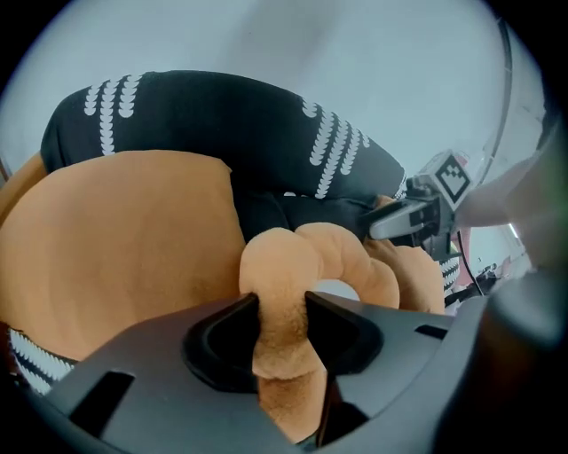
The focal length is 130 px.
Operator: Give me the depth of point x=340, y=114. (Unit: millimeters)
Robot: 347 mm
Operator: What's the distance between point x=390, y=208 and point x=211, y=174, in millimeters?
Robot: 324 mm
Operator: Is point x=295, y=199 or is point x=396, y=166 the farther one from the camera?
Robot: point x=396, y=166
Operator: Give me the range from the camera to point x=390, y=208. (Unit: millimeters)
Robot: 205 mm
